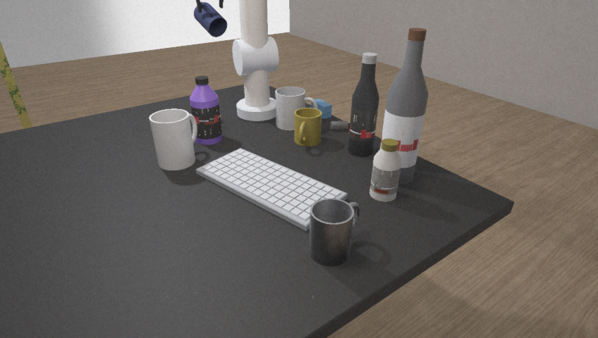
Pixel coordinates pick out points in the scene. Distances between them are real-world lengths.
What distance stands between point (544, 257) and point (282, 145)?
4.524ft

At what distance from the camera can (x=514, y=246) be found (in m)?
1.70

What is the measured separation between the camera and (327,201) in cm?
59.9

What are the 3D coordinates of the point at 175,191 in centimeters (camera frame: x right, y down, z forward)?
(-24.8, 4.5, 76.1)

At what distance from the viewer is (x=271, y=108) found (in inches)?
41.96

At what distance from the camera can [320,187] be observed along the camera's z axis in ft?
2.44

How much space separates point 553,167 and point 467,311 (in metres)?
1.43

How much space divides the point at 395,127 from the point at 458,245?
0.24 meters

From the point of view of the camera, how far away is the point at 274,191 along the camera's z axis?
0.73 metres

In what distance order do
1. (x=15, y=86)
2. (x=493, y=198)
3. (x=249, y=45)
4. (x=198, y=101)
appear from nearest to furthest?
1. (x=493, y=198)
2. (x=198, y=101)
3. (x=249, y=45)
4. (x=15, y=86)

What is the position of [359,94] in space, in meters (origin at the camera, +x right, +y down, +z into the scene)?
(0.132, -0.163, 0.824)

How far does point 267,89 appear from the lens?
106.4 centimetres

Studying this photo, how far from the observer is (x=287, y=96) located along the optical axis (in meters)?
0.97

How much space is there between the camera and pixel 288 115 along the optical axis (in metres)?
1.00

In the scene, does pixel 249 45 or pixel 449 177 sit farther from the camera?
pixel 249 45

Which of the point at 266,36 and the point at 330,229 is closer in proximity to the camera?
the point at 330,229

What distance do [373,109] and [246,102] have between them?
401 millimetres
